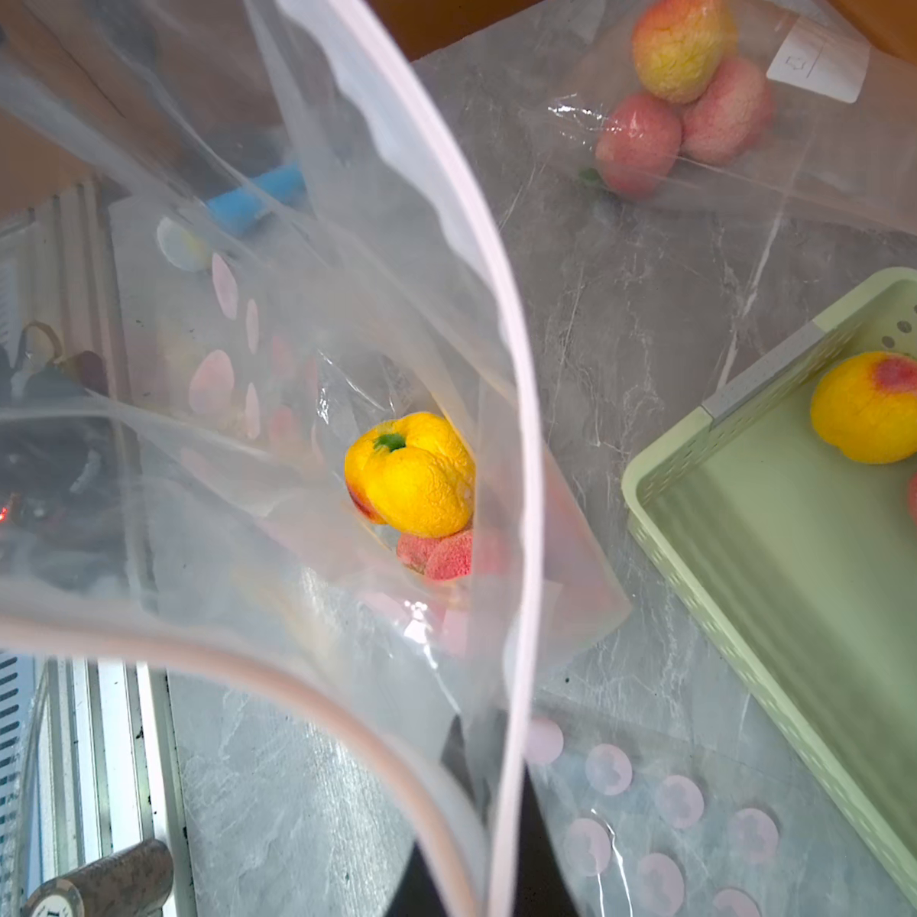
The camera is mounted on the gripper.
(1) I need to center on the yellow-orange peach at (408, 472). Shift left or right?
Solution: left
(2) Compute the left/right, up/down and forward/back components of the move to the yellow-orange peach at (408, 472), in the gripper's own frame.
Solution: left: 0.042 m; down: 0.047 m; forward: 0.180 m
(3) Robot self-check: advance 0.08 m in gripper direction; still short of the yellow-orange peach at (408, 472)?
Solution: yep
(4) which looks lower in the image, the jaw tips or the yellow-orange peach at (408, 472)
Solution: the jaw tips
